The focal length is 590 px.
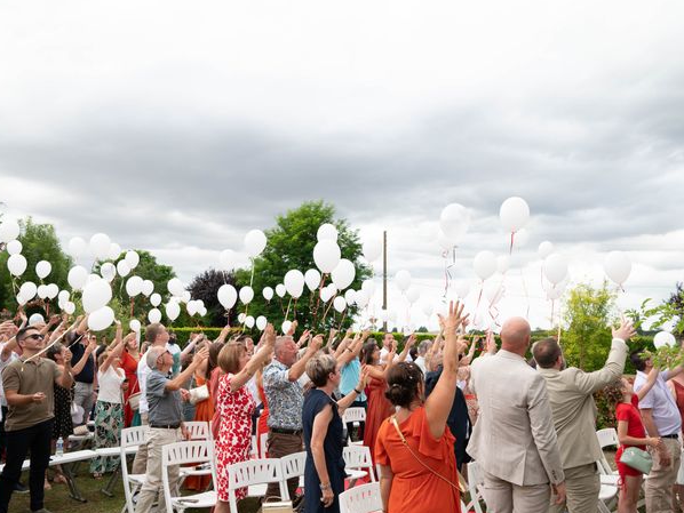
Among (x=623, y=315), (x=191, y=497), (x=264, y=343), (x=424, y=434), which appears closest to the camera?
(x=424, y=434)

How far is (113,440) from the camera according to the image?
8.37 m

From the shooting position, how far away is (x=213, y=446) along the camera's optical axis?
579 centimetres

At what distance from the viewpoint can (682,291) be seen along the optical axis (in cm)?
315

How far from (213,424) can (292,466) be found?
3.26ft

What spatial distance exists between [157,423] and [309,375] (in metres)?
2.73

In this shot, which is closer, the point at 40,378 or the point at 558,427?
the point at 558,427

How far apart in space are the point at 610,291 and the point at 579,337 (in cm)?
238

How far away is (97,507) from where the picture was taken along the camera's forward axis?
687 cm

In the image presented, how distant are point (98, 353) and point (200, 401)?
3691mm

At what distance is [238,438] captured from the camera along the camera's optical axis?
4.95m

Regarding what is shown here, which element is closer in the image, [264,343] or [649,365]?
[264,343]

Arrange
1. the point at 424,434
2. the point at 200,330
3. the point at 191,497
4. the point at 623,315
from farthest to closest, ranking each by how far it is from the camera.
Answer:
the point at 200,330, the point at 191,497, the point at 623,315, the point at 424,434

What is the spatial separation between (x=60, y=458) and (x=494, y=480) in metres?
5.30

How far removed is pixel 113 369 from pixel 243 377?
4.46 m

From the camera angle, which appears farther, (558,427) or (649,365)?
(649,365)

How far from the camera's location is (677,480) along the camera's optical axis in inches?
260

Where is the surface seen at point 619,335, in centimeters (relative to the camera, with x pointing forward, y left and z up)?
(423, -198, -56)

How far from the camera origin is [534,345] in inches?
182

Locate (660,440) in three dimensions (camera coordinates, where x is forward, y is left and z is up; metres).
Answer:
(5.73, -3.08, -1.78)

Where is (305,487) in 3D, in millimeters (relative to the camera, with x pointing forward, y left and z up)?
(4097, 251, -1610)

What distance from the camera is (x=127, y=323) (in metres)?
28.1

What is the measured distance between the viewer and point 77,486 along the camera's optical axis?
7762 mm
